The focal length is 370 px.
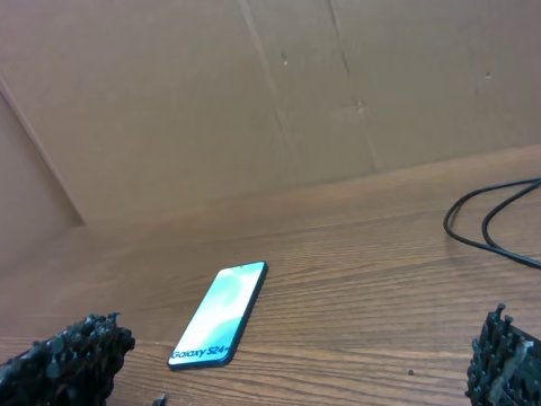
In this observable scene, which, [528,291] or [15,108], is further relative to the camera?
[15,108]

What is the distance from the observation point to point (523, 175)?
44.4cm

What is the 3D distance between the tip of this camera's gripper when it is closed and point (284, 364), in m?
0.27

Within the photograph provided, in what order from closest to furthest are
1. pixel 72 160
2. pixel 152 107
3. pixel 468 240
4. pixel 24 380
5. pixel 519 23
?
pixel 24 380 < pixel 468 240 < pixel 519 23 < pixel 152 107 < pixel 72 160

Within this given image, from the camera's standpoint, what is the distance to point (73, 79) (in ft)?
2.75

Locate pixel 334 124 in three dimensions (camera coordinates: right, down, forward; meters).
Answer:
(0.111, -0.135, 0.625)

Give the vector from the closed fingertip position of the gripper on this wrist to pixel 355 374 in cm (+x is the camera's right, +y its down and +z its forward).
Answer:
(6.2, 10.6, 19.9)

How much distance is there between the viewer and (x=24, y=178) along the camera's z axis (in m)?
1.04

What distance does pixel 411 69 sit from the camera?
53.0 cm

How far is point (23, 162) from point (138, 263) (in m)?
0.61

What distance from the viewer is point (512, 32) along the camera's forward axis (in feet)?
1.49

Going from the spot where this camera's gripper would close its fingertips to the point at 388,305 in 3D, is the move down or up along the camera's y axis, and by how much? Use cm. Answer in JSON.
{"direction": "down", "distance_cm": 6.4}

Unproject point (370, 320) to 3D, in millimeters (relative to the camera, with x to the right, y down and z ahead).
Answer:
(95, 111, 338)

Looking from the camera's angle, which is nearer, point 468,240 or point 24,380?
point 24,380

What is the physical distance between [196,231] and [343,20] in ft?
1.45

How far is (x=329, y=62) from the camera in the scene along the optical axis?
57.9 centimetres

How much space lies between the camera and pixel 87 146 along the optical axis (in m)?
0.93

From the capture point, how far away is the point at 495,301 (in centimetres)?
29.8

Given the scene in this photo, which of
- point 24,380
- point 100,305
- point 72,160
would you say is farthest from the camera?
point 72,160

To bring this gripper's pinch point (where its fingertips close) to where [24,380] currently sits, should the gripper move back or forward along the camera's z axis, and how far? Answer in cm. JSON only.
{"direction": "back", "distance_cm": 2.8}

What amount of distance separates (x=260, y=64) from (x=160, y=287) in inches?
15.70

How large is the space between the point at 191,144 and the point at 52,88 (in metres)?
0.38

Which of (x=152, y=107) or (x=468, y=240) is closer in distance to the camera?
(x=468, y=240)

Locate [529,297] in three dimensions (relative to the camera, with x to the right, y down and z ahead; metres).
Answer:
(0.218, 0.080, 0.288)

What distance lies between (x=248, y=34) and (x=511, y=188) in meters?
0.47

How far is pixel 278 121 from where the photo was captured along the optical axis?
667mm

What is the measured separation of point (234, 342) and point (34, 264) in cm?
75.4
